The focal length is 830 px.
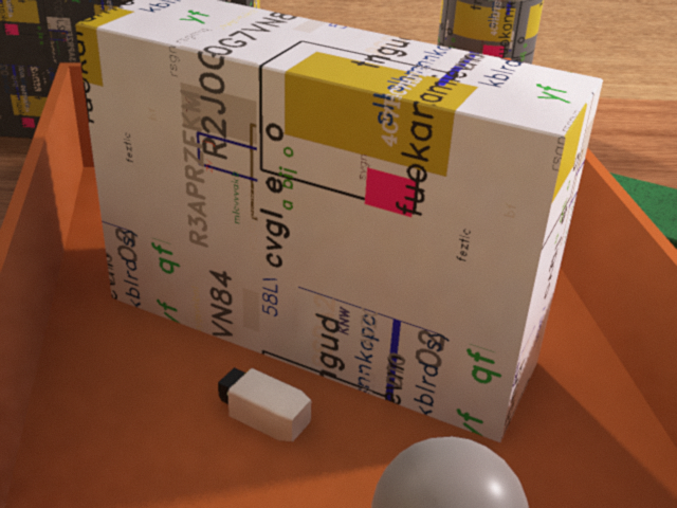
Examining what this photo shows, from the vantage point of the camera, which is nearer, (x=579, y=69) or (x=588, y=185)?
(x=588, y=185)

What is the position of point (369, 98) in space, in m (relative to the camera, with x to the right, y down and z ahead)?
(0.012, -0.059, 0.315)

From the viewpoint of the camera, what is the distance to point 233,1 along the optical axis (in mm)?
538

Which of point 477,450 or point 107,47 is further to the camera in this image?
point 107,47

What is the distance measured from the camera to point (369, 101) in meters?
0.32

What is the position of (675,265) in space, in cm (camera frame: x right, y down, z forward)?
(14.9, 0.5, 36.7)

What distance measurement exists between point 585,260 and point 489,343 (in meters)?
0.14

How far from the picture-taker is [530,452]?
14.44 inches

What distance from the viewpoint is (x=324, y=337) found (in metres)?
0.39

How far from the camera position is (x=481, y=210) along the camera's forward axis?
1.038 ft

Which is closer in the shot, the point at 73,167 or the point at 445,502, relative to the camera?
the point at 445,502

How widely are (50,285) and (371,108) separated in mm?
217

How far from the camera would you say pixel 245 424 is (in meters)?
0.37

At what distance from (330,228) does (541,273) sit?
89 mm

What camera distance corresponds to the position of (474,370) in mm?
356

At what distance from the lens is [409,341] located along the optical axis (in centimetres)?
36.5

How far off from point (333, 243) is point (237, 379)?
3.04 inches
